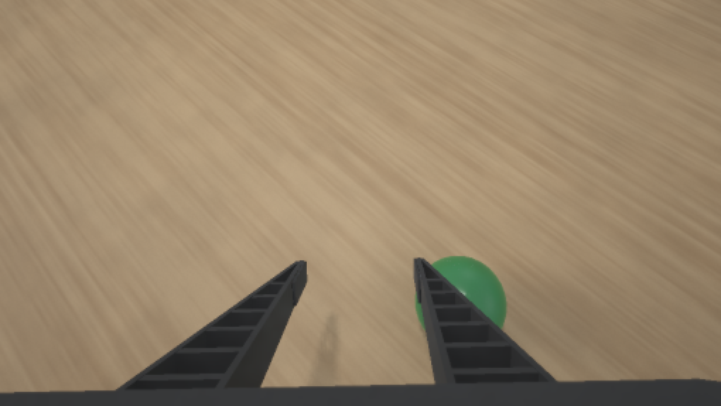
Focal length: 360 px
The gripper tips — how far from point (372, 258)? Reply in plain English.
0.060 m away.
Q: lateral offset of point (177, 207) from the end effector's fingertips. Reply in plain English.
0.117 m left, more or less.
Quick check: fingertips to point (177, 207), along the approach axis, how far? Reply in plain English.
Roughly 0.077 m ahead of the tips.
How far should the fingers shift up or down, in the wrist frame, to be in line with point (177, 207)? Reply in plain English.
0.006 m up.
